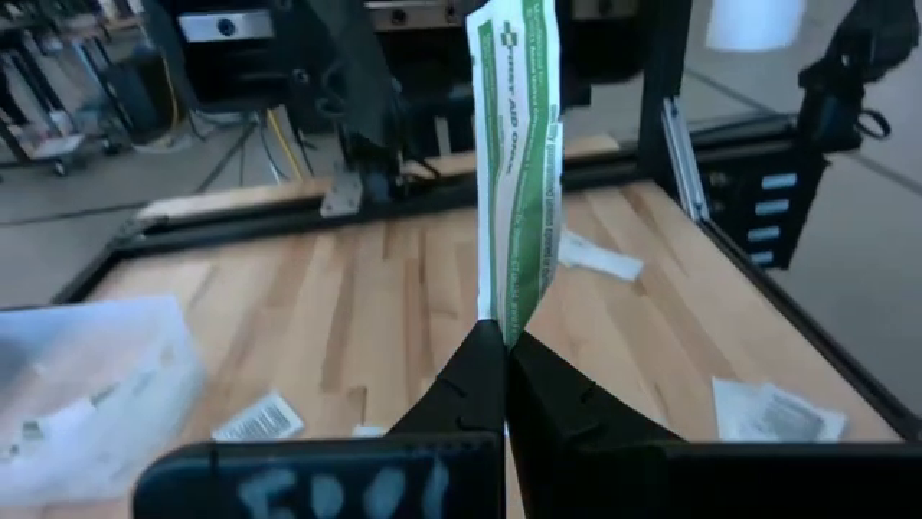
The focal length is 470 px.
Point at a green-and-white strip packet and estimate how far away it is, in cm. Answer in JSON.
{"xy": [513, 41], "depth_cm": 8.6}
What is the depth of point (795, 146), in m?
0.605
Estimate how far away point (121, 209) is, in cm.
286.4
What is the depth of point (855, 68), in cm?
55.8
